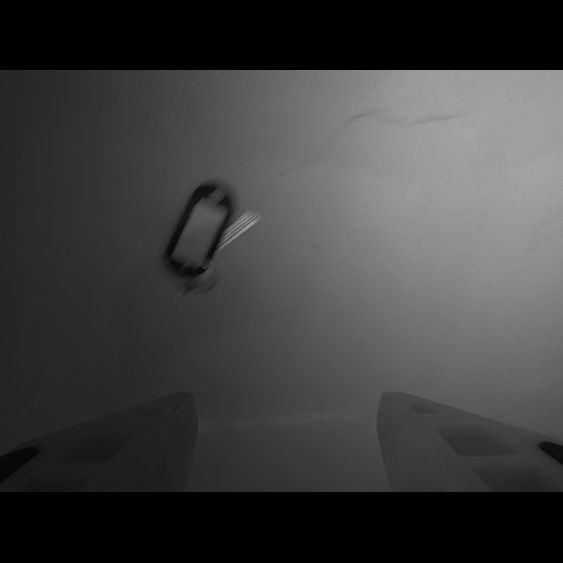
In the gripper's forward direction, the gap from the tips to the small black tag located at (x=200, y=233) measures 9.3 cm.
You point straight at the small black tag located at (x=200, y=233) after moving 4.2 cm left and 1.9 cm up.
